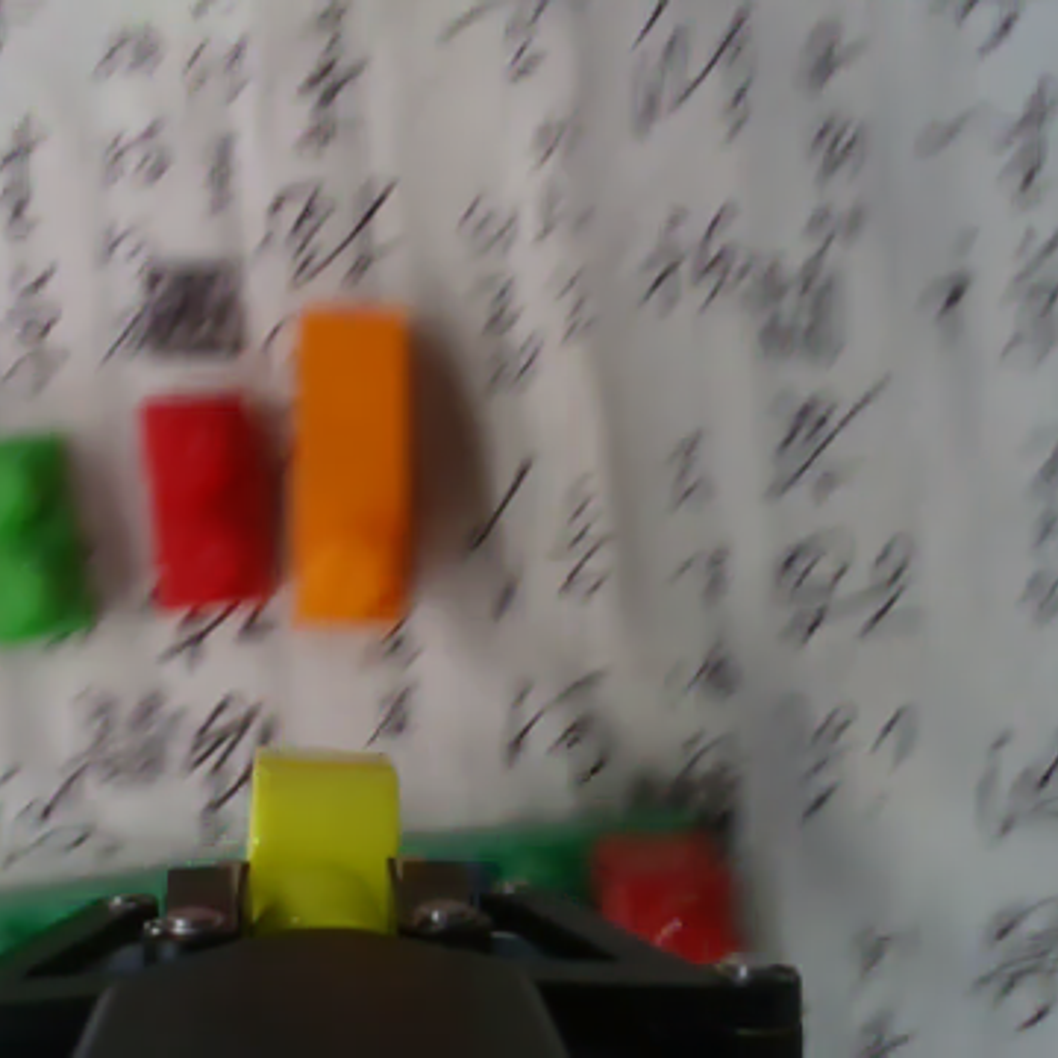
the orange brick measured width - 3.3 centimeters
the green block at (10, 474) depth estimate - 36.8 centimeters
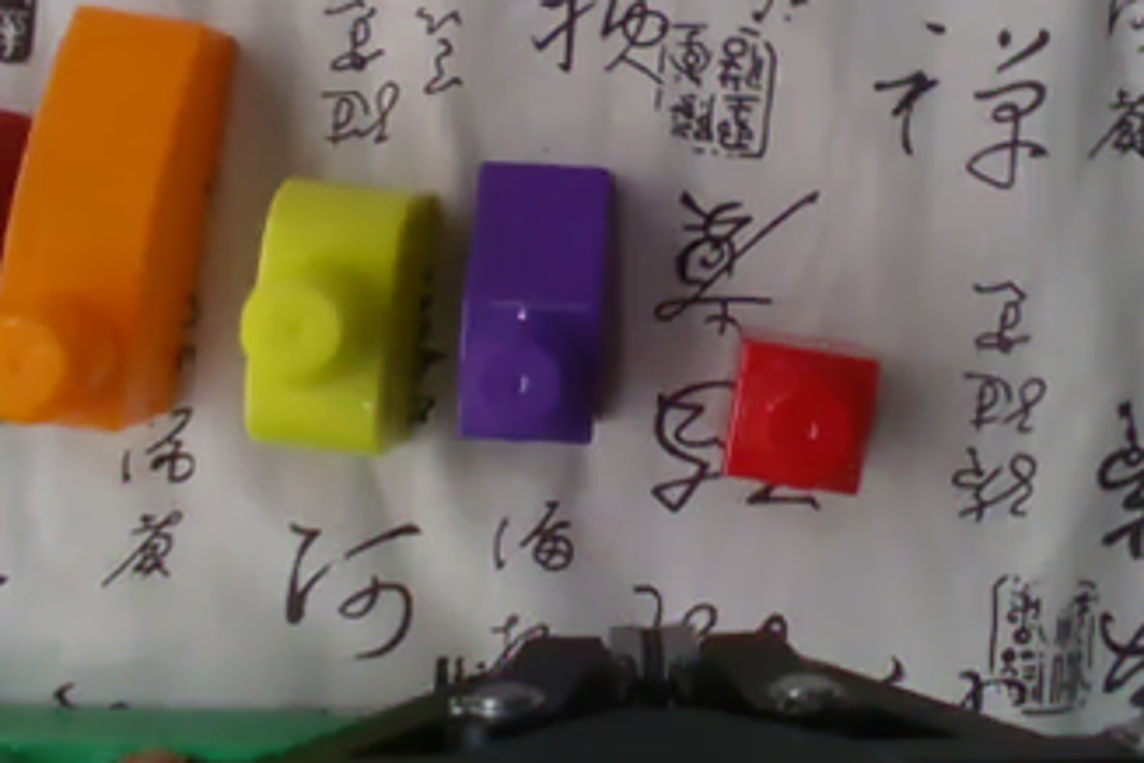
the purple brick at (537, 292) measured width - 3.1 centimeters
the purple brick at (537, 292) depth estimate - 35.2 centimeters
